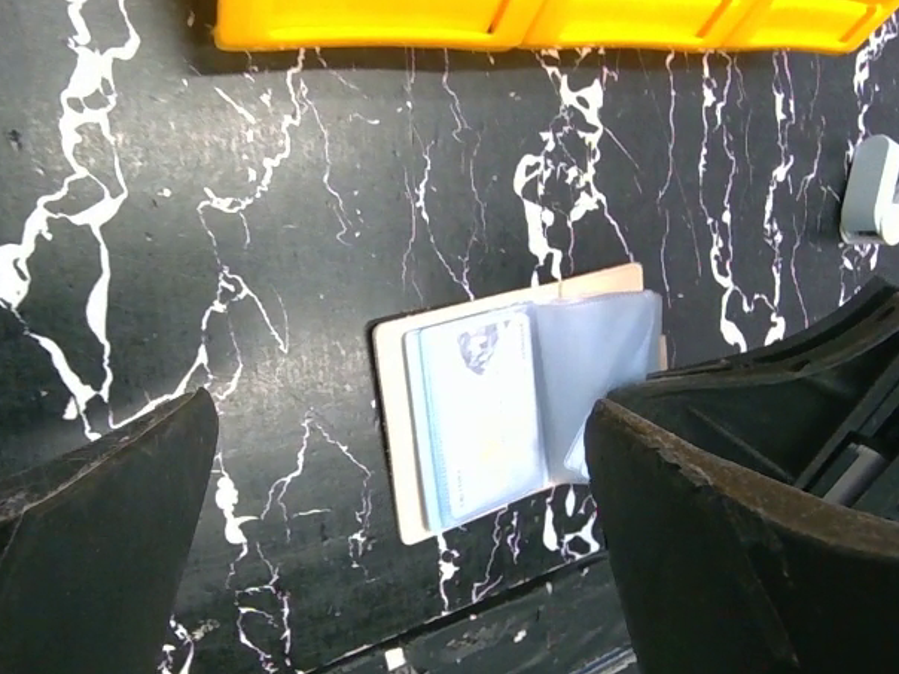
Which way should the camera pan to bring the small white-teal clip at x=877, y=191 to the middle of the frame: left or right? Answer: Right
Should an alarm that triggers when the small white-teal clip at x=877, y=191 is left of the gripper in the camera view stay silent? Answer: Yes
